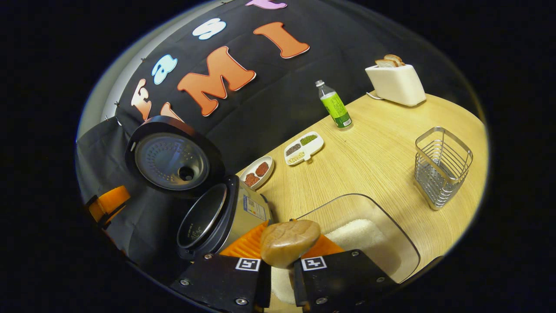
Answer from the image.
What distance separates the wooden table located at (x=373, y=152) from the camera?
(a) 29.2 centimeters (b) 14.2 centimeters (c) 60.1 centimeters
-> a
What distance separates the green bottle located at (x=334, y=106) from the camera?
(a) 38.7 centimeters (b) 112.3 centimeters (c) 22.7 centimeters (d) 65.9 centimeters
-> a
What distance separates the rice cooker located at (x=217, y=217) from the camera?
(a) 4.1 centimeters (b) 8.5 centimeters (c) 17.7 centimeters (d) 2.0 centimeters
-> c
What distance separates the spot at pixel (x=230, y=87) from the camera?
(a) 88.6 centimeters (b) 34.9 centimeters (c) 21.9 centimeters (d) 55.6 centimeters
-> d
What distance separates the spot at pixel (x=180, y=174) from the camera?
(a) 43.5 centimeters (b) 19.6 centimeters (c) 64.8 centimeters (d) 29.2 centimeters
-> d
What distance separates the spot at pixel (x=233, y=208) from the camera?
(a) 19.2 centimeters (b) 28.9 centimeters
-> a
